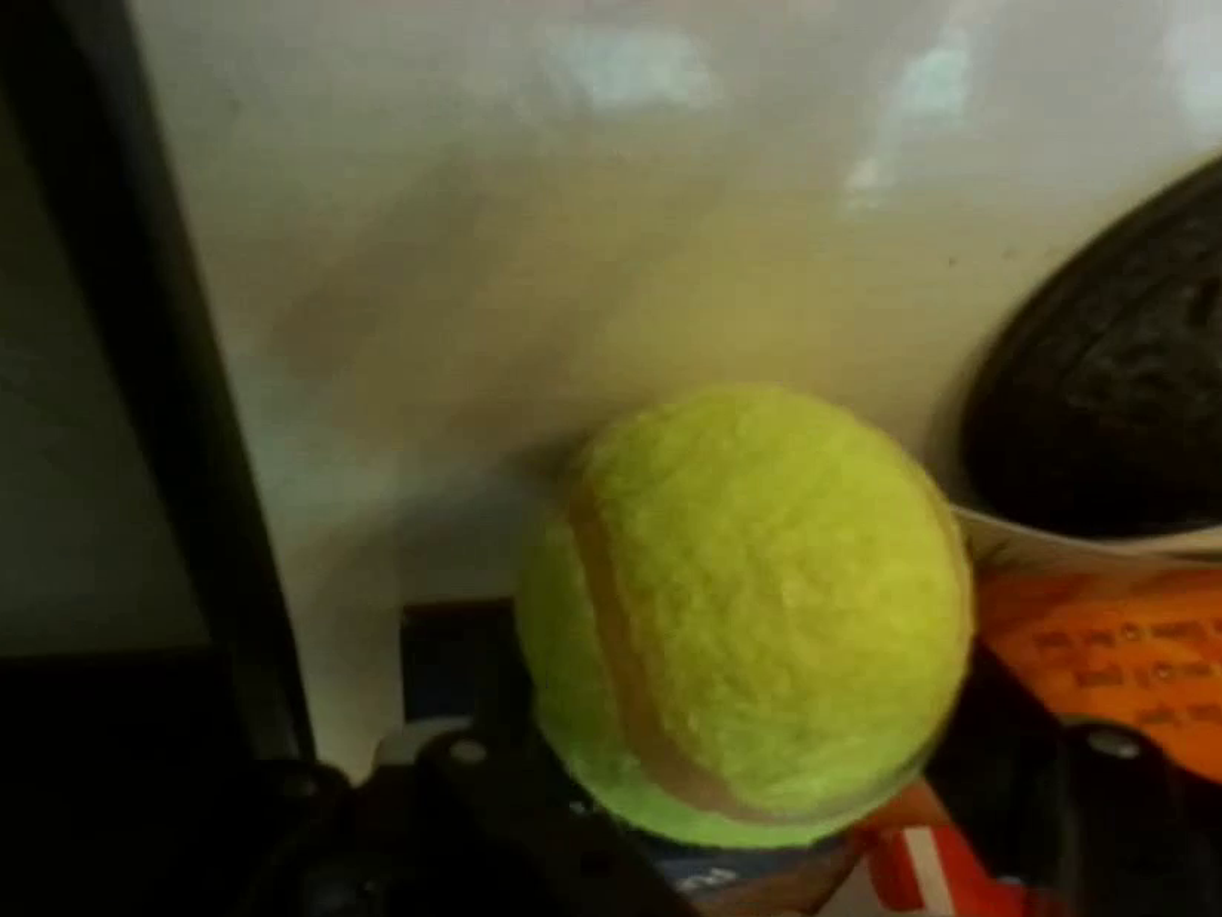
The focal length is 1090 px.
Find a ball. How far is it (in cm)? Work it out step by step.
Pixel: (742, 591)
Opposite edges: (549, 522), (944, 720)
Size in pixels = √((944 − 549)² + (720 − 522)²) = 442 px
Real size ≈ 5.5 cm
Distance = focal length × real size / size in pixels = 1090 × 5.5 / 442 = 13.6 cm
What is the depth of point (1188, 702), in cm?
19.2
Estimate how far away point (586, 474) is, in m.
0.143
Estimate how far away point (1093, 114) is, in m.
0.118
